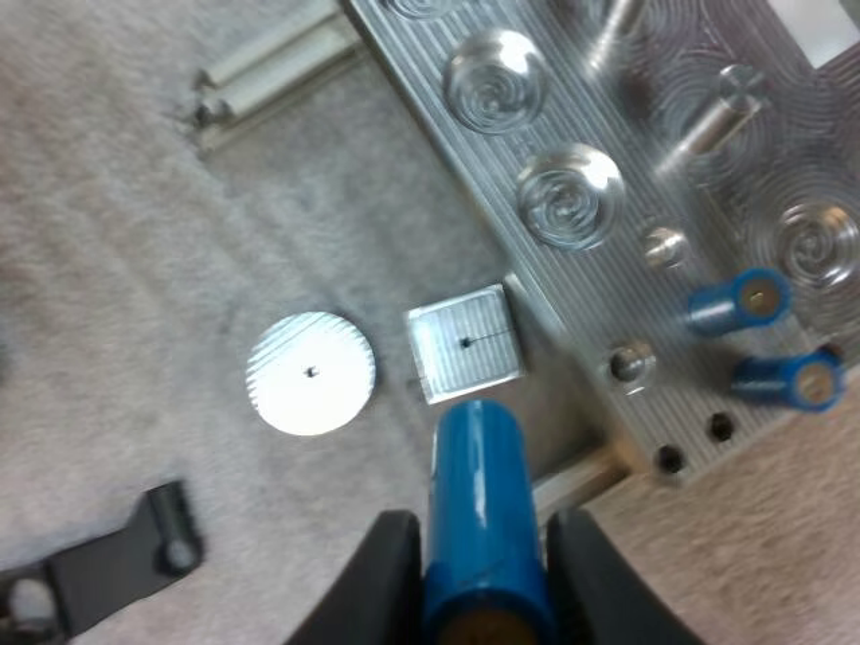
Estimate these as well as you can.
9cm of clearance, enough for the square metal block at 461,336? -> Yes
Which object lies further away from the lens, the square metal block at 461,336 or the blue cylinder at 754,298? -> The square metal block, it's more distant.
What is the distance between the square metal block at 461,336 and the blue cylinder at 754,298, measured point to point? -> Best guess: 11.7cm.
